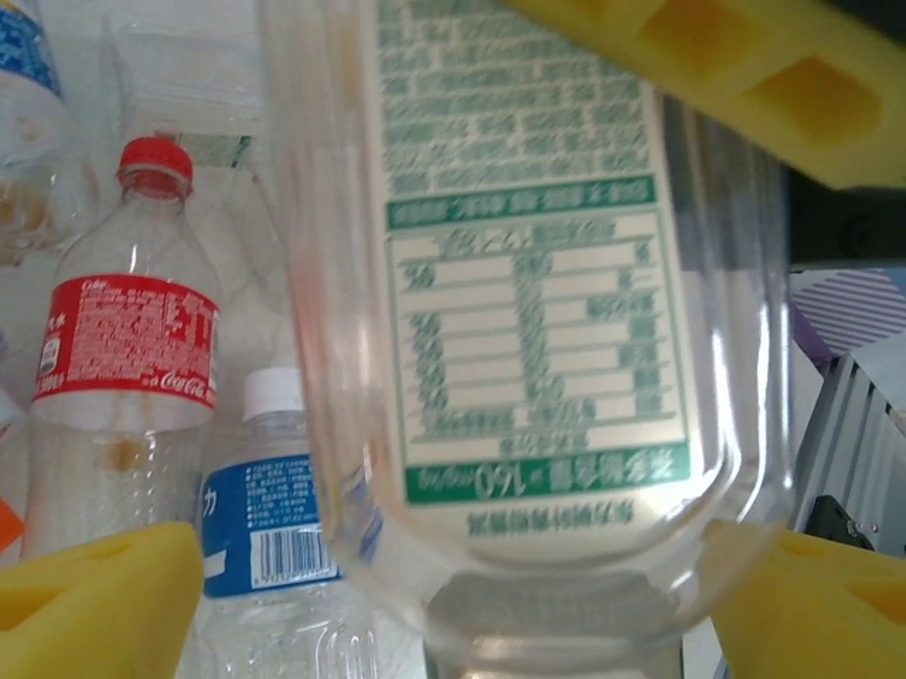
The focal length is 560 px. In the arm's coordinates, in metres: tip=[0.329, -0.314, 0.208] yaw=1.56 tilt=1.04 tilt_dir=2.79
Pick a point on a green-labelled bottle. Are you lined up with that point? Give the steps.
Green-labelled bottle: at (538, 283)
Spot straight below the gripper: (266, 596)
Error right in the image ≈ -0.017 m (measured in the arm's xy plane; from this camera angle, the point appears right of the landing spot)
Error up in the image ≈ 0.020 m
Image right, in the arm's axes = (cos(yaw), sin(yaw)) = (cos(1.56), sin(1.56)) = (0.011, 1.000)
Image up, in the arm's axes = (-sin(yaw), cos(yaw)) = (-1.000, 0.011)
Move = error right × image right + error up × image up = -0.017 × (0.011, 1.000) + 0.020 × (-1.000, 0.011) = (-0.020, -0.017) m
Target = tip + move = (0.329, -0.314) + (-0.020, -0.017) = (0.309, -0.331) m
Length of the move = √((-0.020)² + (-0.017)²) = 0.026 m
Lined up (within 0.02 m)? 0.026 ≥ 0.02, so no
